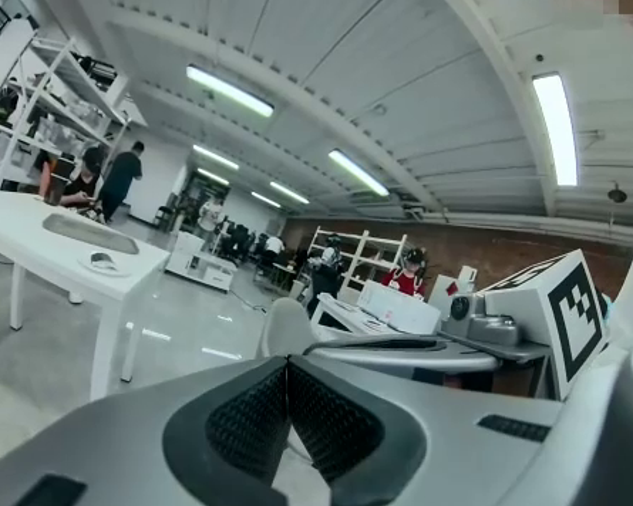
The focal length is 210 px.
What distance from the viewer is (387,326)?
4.515ft

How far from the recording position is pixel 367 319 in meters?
1.411

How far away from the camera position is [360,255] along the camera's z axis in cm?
437.8

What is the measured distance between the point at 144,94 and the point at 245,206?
3.507 meters

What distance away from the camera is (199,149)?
14.660 ft

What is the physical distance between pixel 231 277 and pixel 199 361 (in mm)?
1846

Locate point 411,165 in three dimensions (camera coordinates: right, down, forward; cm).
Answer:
(147.4, -131.6, 308.2)

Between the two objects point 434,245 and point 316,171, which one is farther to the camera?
point 316,171

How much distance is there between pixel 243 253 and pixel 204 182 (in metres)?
2.069

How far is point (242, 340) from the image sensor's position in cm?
197.9

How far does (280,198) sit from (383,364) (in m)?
5.550

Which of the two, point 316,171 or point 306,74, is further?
point 316,171

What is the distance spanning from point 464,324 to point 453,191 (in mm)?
3893

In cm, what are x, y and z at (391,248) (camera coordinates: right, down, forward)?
(140.6, -8.9, 398.1)

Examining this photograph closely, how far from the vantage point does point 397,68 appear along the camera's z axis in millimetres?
1621

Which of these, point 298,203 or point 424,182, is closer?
point 424,182

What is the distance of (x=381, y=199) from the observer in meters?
4.294

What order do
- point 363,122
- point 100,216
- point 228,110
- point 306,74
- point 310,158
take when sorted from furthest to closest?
point 310,158 → point 228,110 → point 363,122 → point 306,74 → point 100,216

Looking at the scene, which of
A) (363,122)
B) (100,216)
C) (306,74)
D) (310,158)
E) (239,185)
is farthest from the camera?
(239,185)

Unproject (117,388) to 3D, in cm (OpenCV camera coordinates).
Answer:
(-98.0, 71.0, 71.2)

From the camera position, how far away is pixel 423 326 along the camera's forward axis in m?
1.618

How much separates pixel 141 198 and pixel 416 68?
20.347ft

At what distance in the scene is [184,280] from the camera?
9.084 feet
